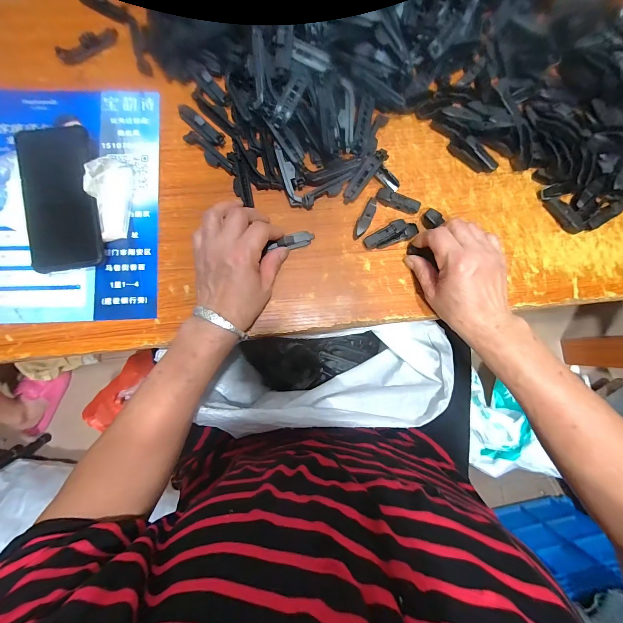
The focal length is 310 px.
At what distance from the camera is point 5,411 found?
2.582 ft

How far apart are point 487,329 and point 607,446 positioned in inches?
5.11

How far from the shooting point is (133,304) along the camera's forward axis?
0.35 metres

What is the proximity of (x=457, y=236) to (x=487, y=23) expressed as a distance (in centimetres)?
32.7

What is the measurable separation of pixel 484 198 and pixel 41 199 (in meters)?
0.52

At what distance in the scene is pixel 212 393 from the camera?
426 millimetres

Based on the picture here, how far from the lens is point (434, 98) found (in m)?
0.40

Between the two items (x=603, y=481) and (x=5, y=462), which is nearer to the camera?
(x=603, y=481)

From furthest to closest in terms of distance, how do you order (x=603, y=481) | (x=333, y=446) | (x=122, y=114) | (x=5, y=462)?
1. (x=5, y=462)
2. (x=122, y=114)
3. (x=333, y=446)
4. (x=603, y=481)

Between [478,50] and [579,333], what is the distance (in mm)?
1017

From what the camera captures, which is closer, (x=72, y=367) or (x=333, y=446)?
(x=333, y=446)

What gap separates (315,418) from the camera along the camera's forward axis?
0.35m

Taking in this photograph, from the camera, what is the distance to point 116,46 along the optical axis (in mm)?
387

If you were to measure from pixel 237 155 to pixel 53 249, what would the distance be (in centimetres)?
23.1

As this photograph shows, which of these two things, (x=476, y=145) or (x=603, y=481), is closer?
(x=603, y=481)

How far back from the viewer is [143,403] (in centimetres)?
28.5

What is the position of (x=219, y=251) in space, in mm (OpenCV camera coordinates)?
(-90, -58, 300)

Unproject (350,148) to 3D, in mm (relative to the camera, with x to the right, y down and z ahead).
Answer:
(48, -197, 371)

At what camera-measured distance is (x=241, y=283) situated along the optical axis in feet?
0.99

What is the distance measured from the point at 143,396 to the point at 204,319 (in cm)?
9.0

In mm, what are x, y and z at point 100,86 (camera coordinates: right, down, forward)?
(-266, -283, 386)

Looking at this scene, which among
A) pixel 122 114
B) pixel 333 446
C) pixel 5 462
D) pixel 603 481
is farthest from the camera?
pixel 5 462

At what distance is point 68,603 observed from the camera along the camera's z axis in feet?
0.57
